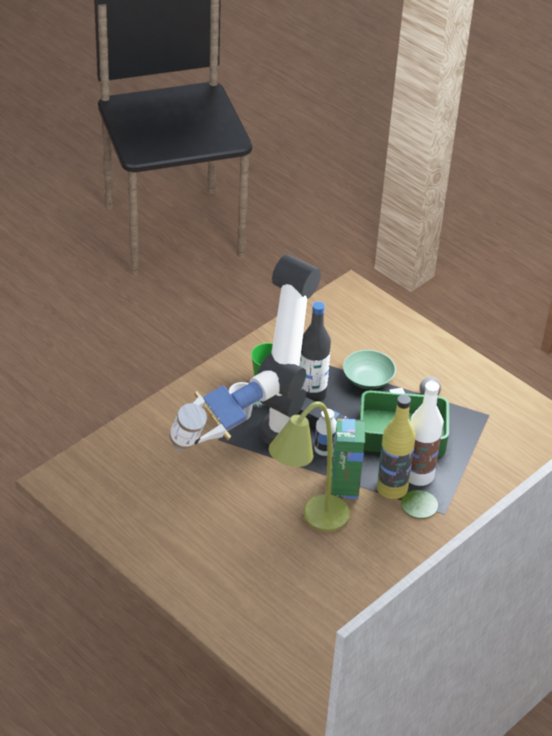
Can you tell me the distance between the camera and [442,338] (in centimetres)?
428.4

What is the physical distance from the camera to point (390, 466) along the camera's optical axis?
3.778 metres

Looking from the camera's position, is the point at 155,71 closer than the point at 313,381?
No

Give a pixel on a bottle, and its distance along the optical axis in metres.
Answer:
(322, 434), 3.898 metres

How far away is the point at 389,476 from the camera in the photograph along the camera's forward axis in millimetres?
3799

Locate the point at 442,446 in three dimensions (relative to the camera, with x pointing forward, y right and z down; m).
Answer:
(3.937, 0.412, 0.195)

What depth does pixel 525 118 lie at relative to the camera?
622.0 cm

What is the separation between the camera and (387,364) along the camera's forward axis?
415.8 cm

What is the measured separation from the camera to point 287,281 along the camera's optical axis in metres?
3.639

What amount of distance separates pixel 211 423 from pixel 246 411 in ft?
0.314

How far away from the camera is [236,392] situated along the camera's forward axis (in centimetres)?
357.5

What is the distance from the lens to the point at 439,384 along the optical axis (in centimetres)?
408.3

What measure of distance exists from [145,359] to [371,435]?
4.529 feet

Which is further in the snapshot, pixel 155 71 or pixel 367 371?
pixel 155 71

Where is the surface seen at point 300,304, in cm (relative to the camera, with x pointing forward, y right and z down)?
(363.9, 5.7, -14.5)

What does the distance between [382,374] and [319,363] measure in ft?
0.806

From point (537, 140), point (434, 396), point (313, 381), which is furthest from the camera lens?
point (537, 140)

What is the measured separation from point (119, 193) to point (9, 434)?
1.253 m
